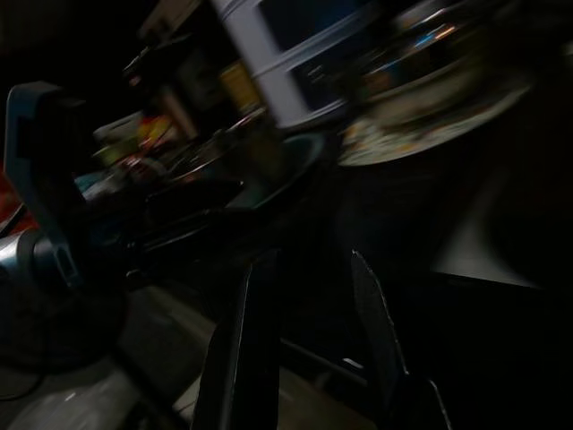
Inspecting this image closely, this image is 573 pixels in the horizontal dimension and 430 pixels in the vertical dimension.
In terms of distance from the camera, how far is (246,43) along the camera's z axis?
55.7 centimetres

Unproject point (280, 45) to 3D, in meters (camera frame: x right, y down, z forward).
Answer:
(-0.007, -0.239, 0.529)

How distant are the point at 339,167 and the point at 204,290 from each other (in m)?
0.17

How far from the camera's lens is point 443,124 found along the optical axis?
0.32 m

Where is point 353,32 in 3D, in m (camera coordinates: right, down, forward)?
(0.097, -0.250, 0.513)

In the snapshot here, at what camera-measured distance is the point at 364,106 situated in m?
0.35

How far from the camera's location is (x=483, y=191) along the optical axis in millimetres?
268

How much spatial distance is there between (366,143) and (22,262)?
0.31 metres

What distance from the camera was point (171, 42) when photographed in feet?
2.58

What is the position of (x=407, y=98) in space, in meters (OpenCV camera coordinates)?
(0.108, -0.097, 0.319)

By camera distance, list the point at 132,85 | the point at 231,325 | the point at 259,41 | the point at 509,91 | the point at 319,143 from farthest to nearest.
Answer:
the point at 132,85, the point at 259,41, the point at 319,143, the point at 509,91, the point at 231,325

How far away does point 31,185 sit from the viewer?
20.7cm

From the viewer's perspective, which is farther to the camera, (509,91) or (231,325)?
(509,91)

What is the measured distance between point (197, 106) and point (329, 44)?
0.41m

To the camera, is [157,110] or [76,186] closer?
[76,186]

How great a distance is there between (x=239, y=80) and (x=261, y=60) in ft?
1.00

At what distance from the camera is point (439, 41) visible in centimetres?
28.5

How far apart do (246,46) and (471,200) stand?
0.44m

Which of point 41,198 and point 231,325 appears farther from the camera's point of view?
point 41,198

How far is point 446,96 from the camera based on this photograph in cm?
31.2

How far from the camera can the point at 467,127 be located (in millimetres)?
283

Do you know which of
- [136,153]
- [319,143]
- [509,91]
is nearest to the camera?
[509,91]

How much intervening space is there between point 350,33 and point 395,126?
0.23 meters
